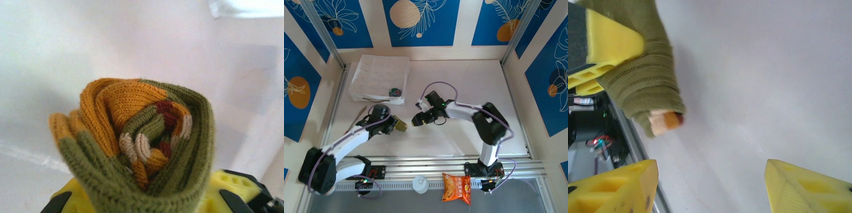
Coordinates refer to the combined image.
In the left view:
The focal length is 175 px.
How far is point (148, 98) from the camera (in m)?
0.077
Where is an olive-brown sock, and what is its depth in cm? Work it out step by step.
Location: (142, 151)
Edges: (56, 145), (214, 145)
Size in the image = 214 - 56 = 158 px
True size ≈ 5.6 cm
Distance from the camera = focal length · true size / size in the image = 175 · 5.6 / 158 = 6.2 cm
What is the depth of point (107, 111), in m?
0.074
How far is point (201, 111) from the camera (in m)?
0.072
